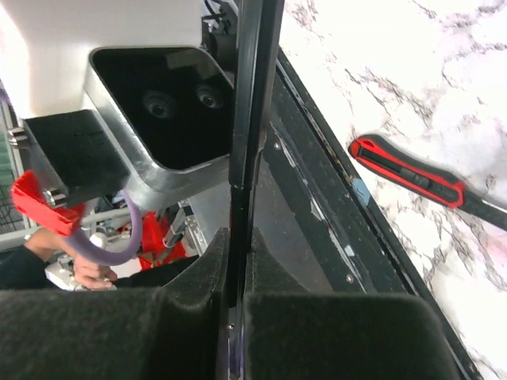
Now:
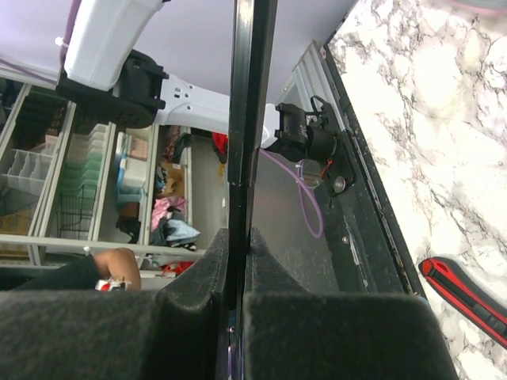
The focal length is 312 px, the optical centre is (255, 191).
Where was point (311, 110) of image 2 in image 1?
[208, 14]
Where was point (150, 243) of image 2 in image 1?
[96, 211]
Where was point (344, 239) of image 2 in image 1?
[276, 145]
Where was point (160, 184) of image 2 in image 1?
hidden
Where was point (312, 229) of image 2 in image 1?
hidden
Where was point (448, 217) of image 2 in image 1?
[366, 92]
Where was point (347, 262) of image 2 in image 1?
[284, 167]
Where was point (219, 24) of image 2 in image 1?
out of view
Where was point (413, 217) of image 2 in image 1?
[334, 102]
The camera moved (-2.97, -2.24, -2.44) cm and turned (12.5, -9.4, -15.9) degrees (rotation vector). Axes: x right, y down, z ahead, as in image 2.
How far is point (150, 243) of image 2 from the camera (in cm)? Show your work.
Match in image 1: (96, 211)
Lens distortion: small
With the camera's turn undone = (96, 211) rotated by (-12.5, 9.4, 15.9) degrees = (144, 241)
Shift in x = 144 − 150 = -6 px, too small to triangulate
Estimated depth ≈ 210.5 cm
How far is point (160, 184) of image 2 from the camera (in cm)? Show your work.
Match in image 1: hidden, so can't triangulate
Estimated depth ≈ 244.0 cm
